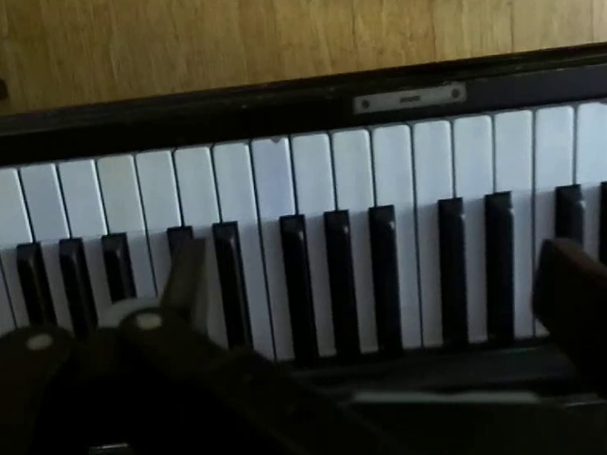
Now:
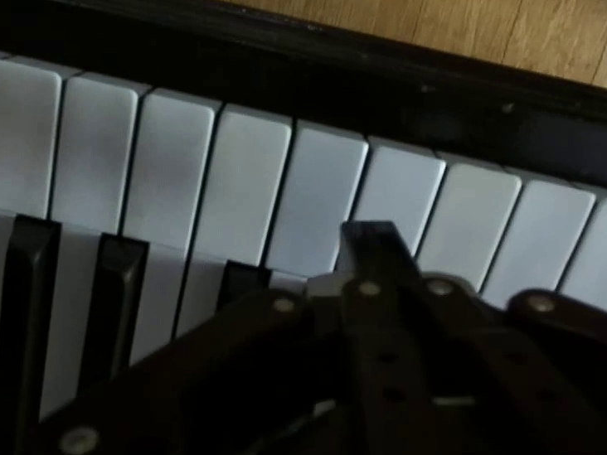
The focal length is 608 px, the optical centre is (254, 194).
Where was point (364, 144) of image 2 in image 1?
[52, 164]
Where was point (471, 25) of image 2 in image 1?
[321, 37]
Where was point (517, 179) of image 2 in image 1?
[129, 156]
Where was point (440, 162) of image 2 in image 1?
[90, 160]
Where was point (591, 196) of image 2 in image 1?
[167, 151]
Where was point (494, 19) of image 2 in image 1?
[336, 26]
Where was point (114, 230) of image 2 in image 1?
out of view
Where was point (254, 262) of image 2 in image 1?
[28, 240]
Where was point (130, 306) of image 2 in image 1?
out of view
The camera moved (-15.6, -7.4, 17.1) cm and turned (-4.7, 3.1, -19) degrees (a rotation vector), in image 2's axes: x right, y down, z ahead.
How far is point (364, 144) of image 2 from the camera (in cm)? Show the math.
In image 1: (52, 164)
Lens distortion: small
Corrected for the turn = (52, 164) rotated by (4.7, -3.1, 19) degrees = (43, 42)
Shift in x = 43 − 364 = -321 px
Pixels from centre = 43 − 254 = -211 px
Depth = (focal length × move right − pixels from centre × move ahead) ÷ shift = (608 × (-15.6) − (-211) × 17.1) ÷ (-321) = (-9484.8 − (-3608.1)) ÷ (-321) = -5876.7 ÷ (-321) = 18.3 cm
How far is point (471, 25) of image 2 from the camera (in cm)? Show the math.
In image 1: (321, 37)
Lens distortion: small
Corrected for the turn = (321, 37) rotated by (4.7, -3.1, 19) degrees = (346, 10)
Shift in x = 346 − 471 = -125 px
Pixels from centre = 346 − 254 = 92 px
Depth = (focal length × move right − pixels from centre × move ahead) ÷ shift = (608 × (-15.6) − 92 × 17.1) ÷ (-125) = (-9484.8 − 1573.2) ÷ (-125) = -11058 ÷ (-125) = 88.5 cm
